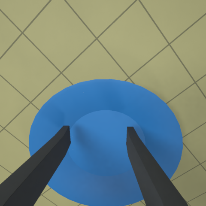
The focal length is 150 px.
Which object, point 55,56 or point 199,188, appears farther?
point 199,188

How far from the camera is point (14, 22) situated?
0.393 feet

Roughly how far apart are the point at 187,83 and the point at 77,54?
0.323 feet

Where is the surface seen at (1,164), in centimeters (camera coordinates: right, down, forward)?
(-11.1, 6.7, 17.0)

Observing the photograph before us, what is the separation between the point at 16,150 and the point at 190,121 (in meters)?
0.179

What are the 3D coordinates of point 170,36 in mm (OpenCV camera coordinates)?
(54, -53, 117)

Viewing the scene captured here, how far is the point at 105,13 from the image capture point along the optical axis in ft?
0.374

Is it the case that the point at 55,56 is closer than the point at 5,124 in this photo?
Yes

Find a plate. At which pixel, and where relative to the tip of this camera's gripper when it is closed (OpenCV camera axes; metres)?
(104, 138), offset (0.006, 0.007, 0.016)

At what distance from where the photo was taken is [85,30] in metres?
0.119

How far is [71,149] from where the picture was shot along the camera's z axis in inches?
6.06

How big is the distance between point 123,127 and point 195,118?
7.0 cm

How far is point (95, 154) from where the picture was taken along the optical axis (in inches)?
6.09

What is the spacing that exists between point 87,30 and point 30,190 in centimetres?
11.3

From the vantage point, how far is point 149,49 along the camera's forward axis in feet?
0.398

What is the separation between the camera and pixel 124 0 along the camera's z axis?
0.363 ft

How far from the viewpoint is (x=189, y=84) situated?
0.129m
